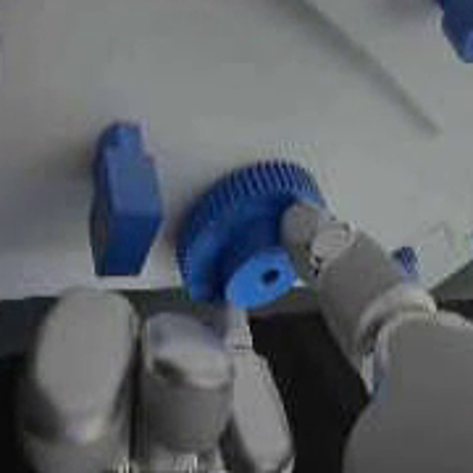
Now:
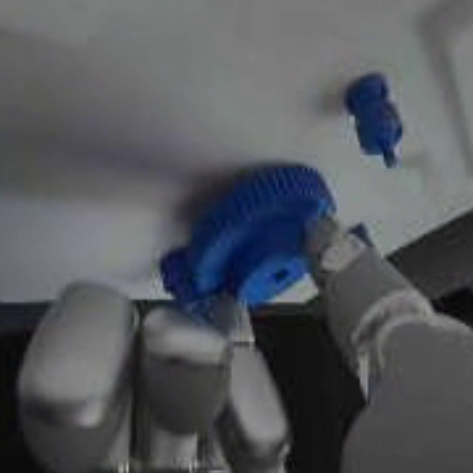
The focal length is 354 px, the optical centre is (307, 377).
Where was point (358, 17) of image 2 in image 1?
out of view
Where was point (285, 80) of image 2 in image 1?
out of view
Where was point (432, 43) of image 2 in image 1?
out of view
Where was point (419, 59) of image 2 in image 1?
out of view
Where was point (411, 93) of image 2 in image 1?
out of view
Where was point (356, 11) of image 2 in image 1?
out of view
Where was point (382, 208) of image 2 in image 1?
out of view
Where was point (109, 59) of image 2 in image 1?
[441, 151]
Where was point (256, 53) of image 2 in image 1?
out of view
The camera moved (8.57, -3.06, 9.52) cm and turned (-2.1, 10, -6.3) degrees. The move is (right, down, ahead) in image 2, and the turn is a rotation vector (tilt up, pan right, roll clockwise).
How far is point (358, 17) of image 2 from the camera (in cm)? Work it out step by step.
In image 1: out of view, so can't triangulate
Depth by eye ≈ 6.6 cm
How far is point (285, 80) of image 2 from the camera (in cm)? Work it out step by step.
In image 1: out of view, so can't triangulate
Depth by eye ≈ 8.0 cm
